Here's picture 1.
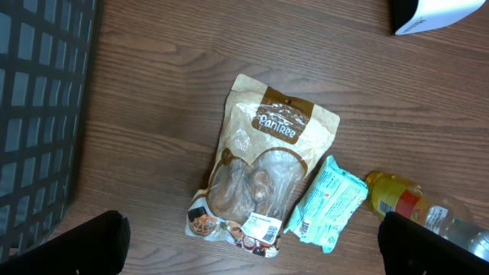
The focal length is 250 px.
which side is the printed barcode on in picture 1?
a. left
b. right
b
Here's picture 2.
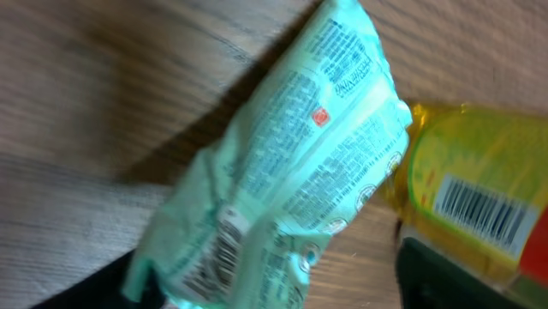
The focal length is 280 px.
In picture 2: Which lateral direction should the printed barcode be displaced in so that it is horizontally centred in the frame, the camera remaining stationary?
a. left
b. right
a
